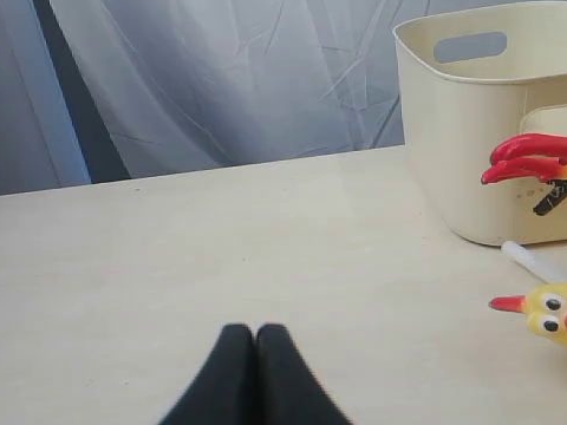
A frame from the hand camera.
So how far away from us is the surface at (196, 418) in this picture, in inches?
Answer: ~3.1 in
So how far away from us is the surface at (150, 242) in this picture, in inches?
Answer: ~22.0 in
So how far away from us is the surface at (495, 374) in this picture, in inches?
Answer: ~14.4 in
So how far away from us is the surface at (20, 270) in this picture, in inches?
Answer: ~21.3 in
So how far away from us is the surface at (59, 299) in this picture, in inches?
Answer: ~19.3 in
So how far away from us is the surface at (66, 95) in this picture, in inches?
Answer: ~36.4 in
